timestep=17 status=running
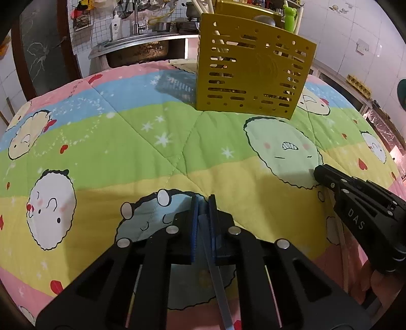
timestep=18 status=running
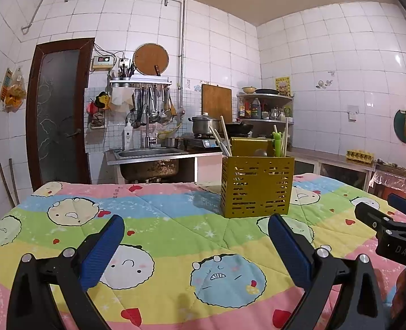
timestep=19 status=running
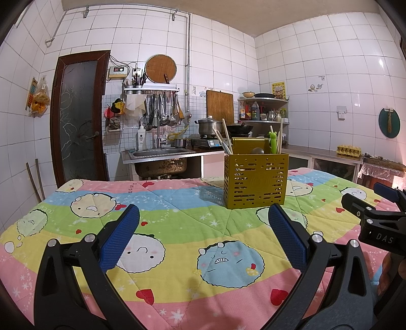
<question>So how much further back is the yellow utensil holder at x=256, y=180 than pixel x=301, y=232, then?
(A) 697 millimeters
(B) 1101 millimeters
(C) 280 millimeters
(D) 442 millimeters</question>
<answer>(C)</answer>
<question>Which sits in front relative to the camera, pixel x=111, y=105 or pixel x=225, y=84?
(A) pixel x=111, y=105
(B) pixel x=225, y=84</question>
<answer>(A)</answer>
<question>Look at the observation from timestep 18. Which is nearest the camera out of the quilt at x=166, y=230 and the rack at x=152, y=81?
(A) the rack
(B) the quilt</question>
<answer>(B)</answer>
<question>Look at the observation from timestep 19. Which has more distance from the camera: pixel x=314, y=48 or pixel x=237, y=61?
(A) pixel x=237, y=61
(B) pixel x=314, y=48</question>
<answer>(A)</answer>
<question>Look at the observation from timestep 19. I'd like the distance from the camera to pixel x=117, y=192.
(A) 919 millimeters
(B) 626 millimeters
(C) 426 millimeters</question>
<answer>(C)</answer>
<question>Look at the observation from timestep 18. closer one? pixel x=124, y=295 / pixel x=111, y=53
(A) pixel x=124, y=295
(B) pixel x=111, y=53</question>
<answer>(A)</answer>
